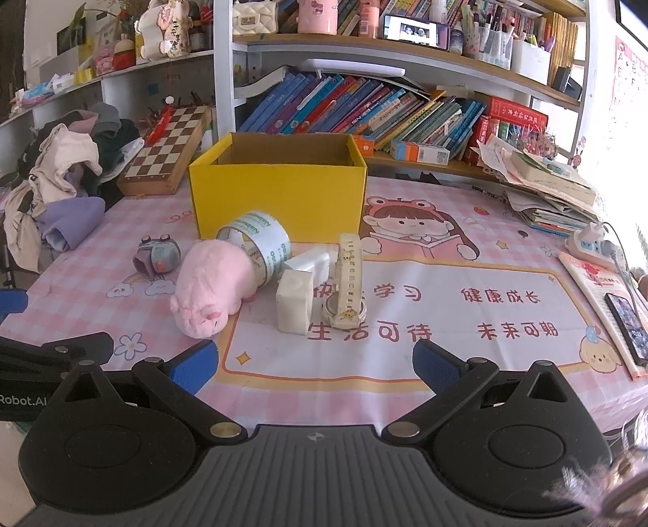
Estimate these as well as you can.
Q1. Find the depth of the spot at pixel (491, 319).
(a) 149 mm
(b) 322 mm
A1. b

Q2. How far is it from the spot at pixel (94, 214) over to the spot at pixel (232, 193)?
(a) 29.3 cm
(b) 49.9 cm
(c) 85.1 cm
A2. a

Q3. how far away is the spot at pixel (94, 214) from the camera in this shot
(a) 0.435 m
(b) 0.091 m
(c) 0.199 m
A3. a

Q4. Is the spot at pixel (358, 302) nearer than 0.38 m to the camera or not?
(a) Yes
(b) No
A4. a

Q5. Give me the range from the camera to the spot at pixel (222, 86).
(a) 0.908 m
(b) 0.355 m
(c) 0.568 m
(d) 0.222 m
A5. c

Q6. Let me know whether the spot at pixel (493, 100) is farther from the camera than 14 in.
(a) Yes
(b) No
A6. a

